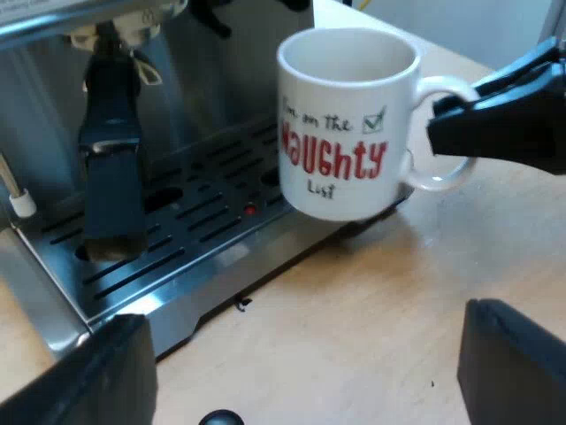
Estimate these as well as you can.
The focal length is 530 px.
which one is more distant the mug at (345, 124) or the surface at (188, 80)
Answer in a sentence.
Of the mug at (345, 124) and the surface at (188, 80), the more remote from the camera is the surface at (188, 80).
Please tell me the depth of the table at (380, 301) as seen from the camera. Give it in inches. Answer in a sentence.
The distance between the lens and the table at (380, 301) is 16.1 inches.
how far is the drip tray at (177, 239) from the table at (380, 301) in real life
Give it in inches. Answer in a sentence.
The Euclidean distance from the table at (380, 301) to the drip tray at (177, 239) measures 6.3 inches.
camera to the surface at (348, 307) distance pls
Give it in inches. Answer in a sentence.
The surface at (348, 307) is at a depth of 15.9 inches.
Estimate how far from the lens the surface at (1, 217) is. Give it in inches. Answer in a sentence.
The camera is separated from the surface at (1, 217) by 14.5 inches.
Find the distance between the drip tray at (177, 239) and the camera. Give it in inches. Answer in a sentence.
The drip tray at (177, 239) lies at roughly 14.6 inches from the camera.
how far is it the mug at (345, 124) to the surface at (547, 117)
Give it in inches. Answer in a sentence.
The direct distance between the mug at (345, 124) and the surface at (547, 117) works out to 4.0 inches.
